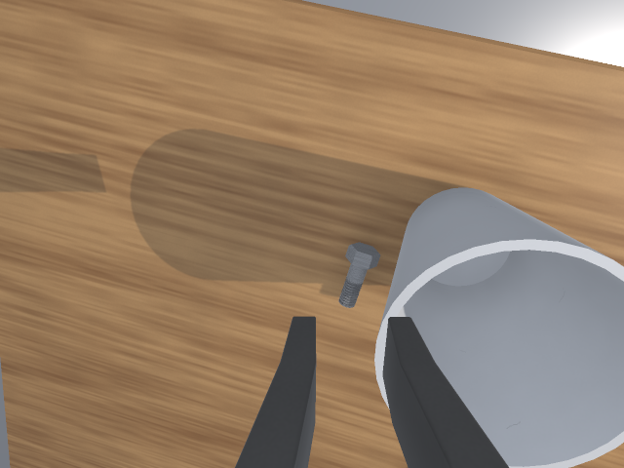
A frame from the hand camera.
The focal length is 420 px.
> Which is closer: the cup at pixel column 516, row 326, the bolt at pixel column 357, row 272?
cup
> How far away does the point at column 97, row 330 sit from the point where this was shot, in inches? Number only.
11.5
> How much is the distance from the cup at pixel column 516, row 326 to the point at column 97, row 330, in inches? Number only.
10.3
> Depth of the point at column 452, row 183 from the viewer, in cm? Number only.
21.6
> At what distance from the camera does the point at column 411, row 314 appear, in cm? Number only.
18.7
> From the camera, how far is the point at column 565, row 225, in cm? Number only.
21.3
